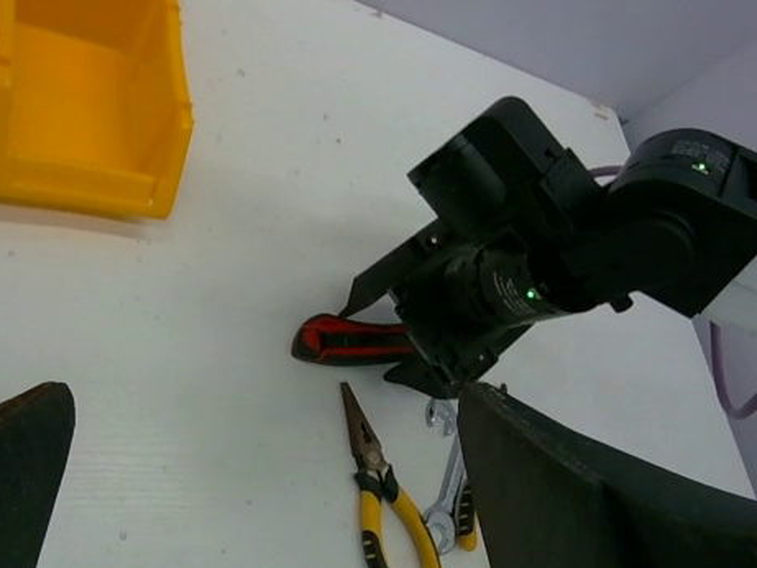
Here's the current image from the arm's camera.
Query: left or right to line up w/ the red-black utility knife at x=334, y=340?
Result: Right.
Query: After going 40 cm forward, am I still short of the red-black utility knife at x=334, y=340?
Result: Nope.
